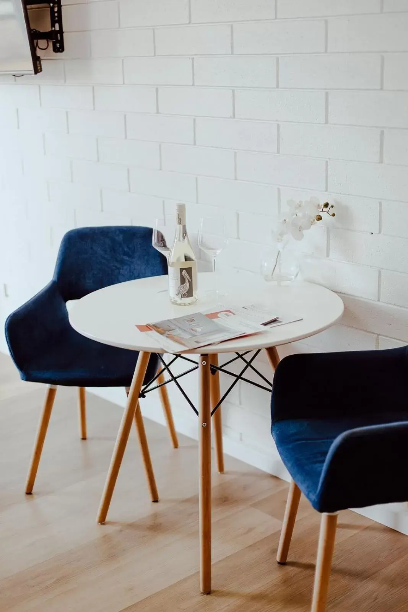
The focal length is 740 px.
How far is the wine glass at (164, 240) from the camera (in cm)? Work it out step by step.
Endpoints: (157, 218), (168, 262)
Actual size ≈ 14.0 cm
Size in pixels = sqrt((168 - 157)^2 + (262 - 218)^2) = 45 px
Distance from the camera = focal length * actual size / size in pixels = 740 * 14.0 / 45 = 230.2 cm
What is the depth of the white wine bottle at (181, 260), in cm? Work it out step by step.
Endpoints: (182, 203), (181, 305)
Actual size ≈ 29.4 cm
Size in pixels = sqrt((182 - 181)^2 + (305 - 203)^2) = 102 px
Distance from the camera = focal length * actual size / size in pixels = 740 * 29.4 / 102 = 213.3 cm
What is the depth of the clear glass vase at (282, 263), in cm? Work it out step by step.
Endpoints: (260, 265), (299, 265)
Actual size ≈ 12.3 cm
Size in pixels = 299 - 260 = 39 px
Distance from the camera = focal length * actual size / size in pixels = 740 * 12.3 / 39 = 233.4 cm
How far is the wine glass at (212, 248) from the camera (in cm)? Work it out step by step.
Endpoints: (212, 215), (212, 298)
Actual size ≈ 24.8 cm
Size in pixels = 298 - 215 = 83 px
Distance from the camera = focal length * actual size / size in pixels = 740 * 24.8 / 83 = 221.1 cm
